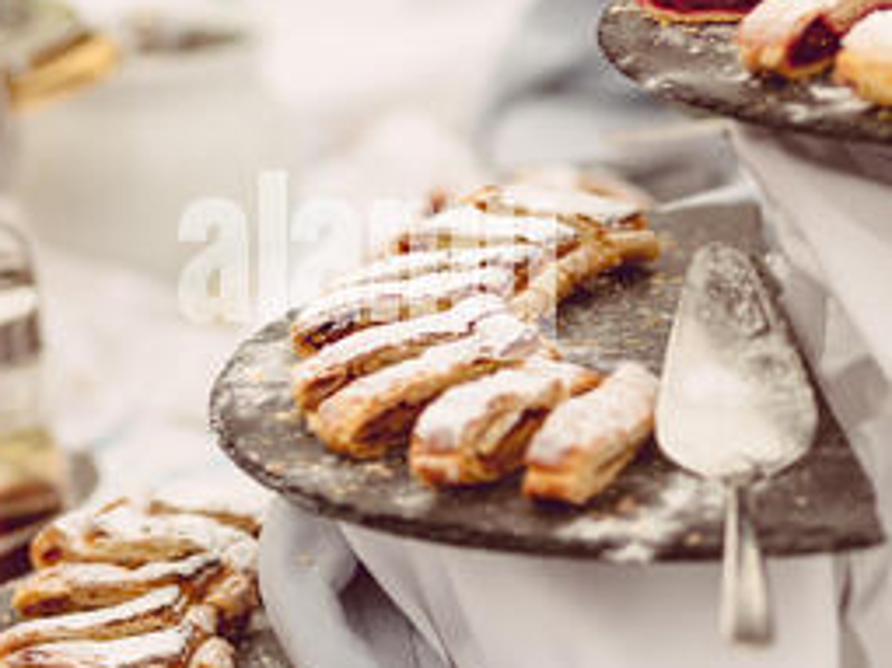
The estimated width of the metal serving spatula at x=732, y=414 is 0.2 ft.
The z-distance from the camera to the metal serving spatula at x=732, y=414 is 4.1 ft.
